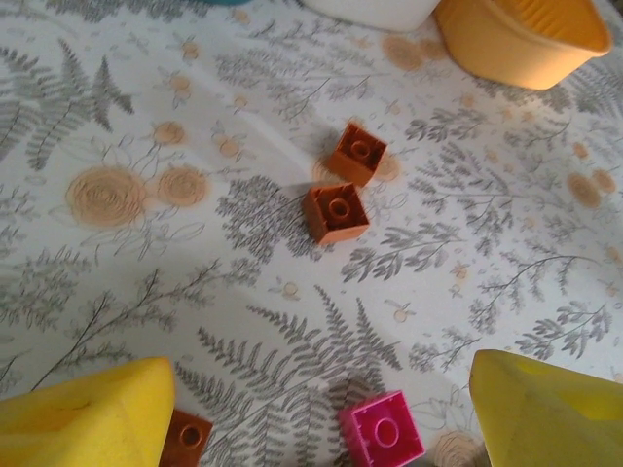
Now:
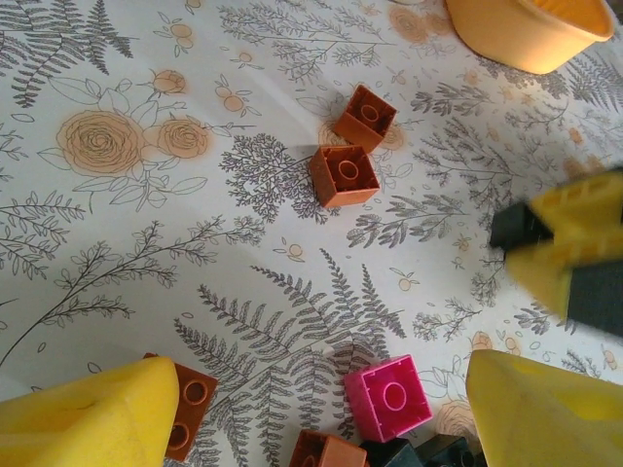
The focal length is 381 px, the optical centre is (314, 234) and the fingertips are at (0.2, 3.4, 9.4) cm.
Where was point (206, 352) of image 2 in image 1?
[205, 393]
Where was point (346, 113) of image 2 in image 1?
[336, 151]
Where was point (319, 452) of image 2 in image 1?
out of view
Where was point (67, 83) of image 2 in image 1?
[75, 143]
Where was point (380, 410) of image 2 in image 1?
[371, 447]
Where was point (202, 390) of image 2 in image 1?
[198, 435]
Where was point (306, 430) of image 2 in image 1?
[302, 465]
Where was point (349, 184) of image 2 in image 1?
[341, 222]
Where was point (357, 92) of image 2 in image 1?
[347, 131]
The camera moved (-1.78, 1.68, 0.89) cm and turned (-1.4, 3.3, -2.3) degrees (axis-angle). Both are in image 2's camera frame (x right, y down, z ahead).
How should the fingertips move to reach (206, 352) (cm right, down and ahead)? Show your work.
In image 1: (205, 393)
Lens distortion: small
Corrected for the turn = (205, 393) rotated by (1.4, -3.3, 2.3) degrees = (176, 380)
Shift in x = 176 - 206 = -30 px
Pixels from centre = 176 - 314 = -138 px
Depth = (focal length * move right - pixels from centre * move ahead) / shift = (381 * (-1.78) - (-138) * 0.89) / (-30) = (-678.18 - (-122.82)) / (-30) = -555.36 / (-30) = 18.5 cm
Right of the camera = (x - centre x) * depth / focal length = (206 - 314) * 18.5 / 381 = -5.2 cm
Down from the camera = (y - centre y) * depth / focal length = (352 - 234) * 18.5 / 381 = 5.7 cm
Offset = (right, down, depth) - fingertips = (-5.2, 5.7, 18.5) - (0.2, 3.4, 9.4) = (-5.4, 2.3, 9.1) cm
If I closed now, would that point be between the fingertips? no
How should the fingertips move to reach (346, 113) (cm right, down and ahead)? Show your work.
In image 1: (336, 151)
Lens distortion: small
Corrected for the turn = (336, 151) rotated by (1.4, -3.3, 2.3) degrees = (318, 142)
Shift in y = 142 - 113 = 29 px
Pixels from centre = 142 - 234 = -92 px
Depth = (focal length * move down - pixels from centre * move ahead) / shift = (381 * 1.68 - (-92) * 0.89) / 29 = (640.08 - (-81.88)) / 29 = 721.96 / 29 = 24.9 cm
Right of the camera = (x - centre x) * depth / focal length = (346 - 314) * 24.9 / 381 = 2.1 cm
Down from the camera = (y - centre y) * depth / focal length = (113 - 234) * 24.9 / 381 = -7.9 cm
Offset = (right, down, depth) - fingertips = (2.1, -7.9, 24.9) - (0.2, 3.4, 9.4) = (1.9, -11.3, 15.5) cm
If I closed now, would that point be between the fingertips? no
